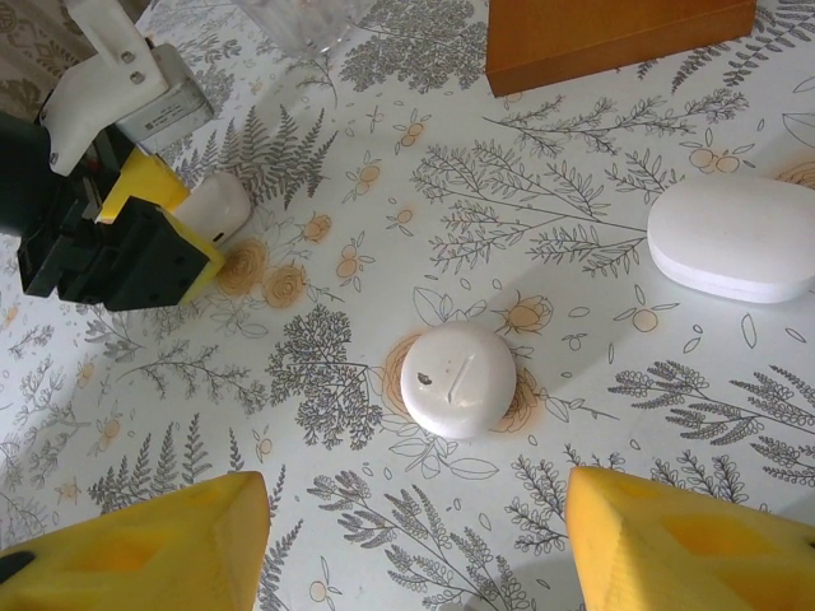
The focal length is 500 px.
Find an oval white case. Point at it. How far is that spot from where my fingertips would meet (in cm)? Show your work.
Where the fingertips would meet: pixel (417, 494), depth ≈ 9.3 cm
Oval white case: pixel (735, 237), depth ≈ 17.0 cm
Ahead = object depth − fingertip depth = 17.0 − 9.3 = 7.7 cm
Right of the fingertips ≈ 11.1 cm
Down from the fingertips ≈ -5.9 cm
Straight-line distance = √(ahead² + right² + down²) = √(7.7² + 11.1² + (-5.9)²) = 14.7 cm
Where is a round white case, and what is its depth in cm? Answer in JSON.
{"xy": [459, 379], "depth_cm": 19.9}
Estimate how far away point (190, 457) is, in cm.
27.2
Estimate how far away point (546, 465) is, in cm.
19.3
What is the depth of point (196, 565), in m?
0.07
